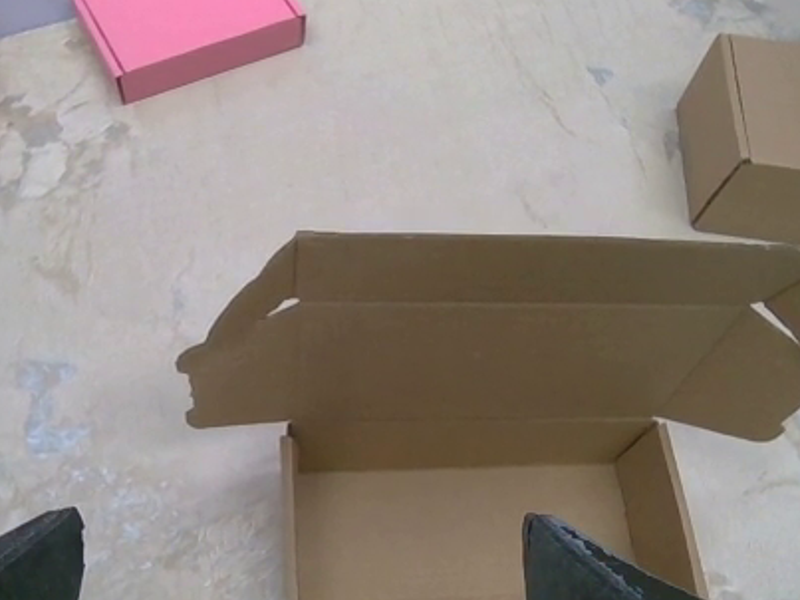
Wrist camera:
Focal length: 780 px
> If I nudge the gripper to the left, will it move toward the box at pixel 799,138?
a. Yes
b. No
b
> Horizontally in the image, which side of the pink block at pixel 177,22 is the gripper on?
a. left
b. right
b
> In the image, is the pink block at pixel 177,22 up or down from the box at pixel 799,138?
a. down
b. up
b
> Determine whether a 600 millimetres forward translation of the gripper leaves the fingertips short of the point level with the box at pixel 799,138.
a. Yes
b. No
b
